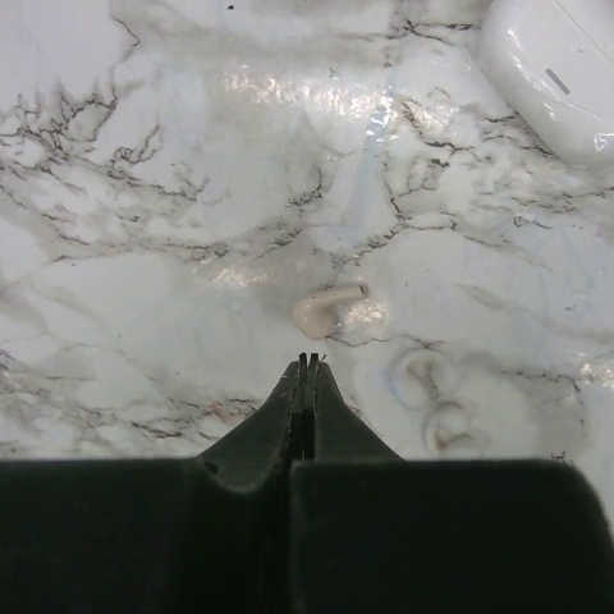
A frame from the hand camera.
How far forward until the jaws are level with the plain white oval case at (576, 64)?
(1) 125 mm
(2) 71 mm
(3) 41 mm
(4) 23 mm
Answer: 2
From the jaws, how far left or right is the plain white oval case?
(1) right 81 mm
(2) left 81 mm
Answer: 1
